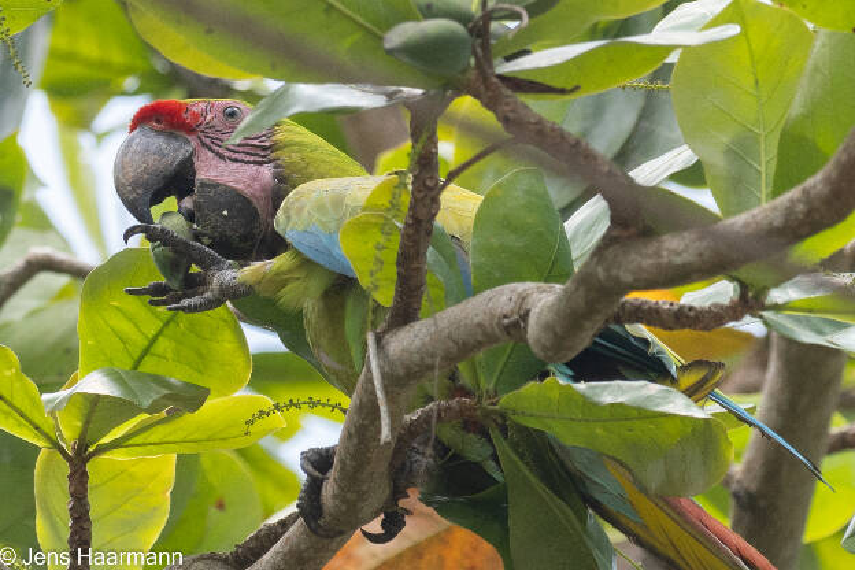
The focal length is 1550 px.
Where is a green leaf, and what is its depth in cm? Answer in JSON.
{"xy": [606, 58], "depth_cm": 108.6}
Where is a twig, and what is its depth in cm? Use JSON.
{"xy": [417, 211], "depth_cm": 113.1}
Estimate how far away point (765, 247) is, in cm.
96.4
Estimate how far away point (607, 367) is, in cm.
152.6
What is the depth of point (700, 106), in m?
1.146
